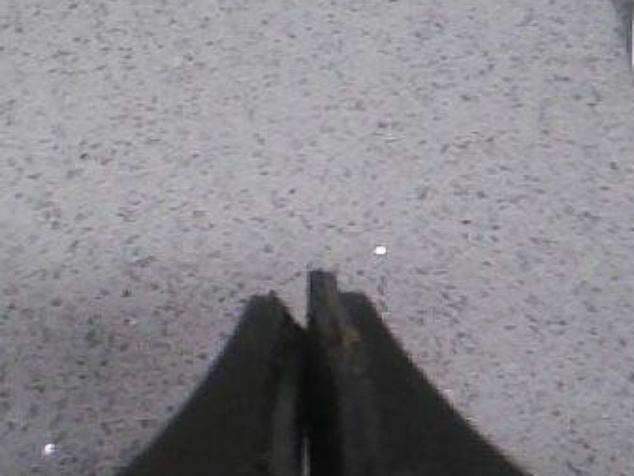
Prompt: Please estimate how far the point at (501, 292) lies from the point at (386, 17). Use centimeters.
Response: Just about 9.7 centimeters.

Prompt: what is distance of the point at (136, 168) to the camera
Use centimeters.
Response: It's about 26.7 centimeters away.

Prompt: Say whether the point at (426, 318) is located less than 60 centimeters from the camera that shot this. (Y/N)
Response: Y

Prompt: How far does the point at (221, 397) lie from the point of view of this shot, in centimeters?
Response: That's 9.4 centimeters.

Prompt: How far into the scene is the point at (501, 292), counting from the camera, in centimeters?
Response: It's roughly 27.9 centimeters from the lens.

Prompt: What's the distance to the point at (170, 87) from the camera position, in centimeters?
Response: It's about 27.7 centimeters away.

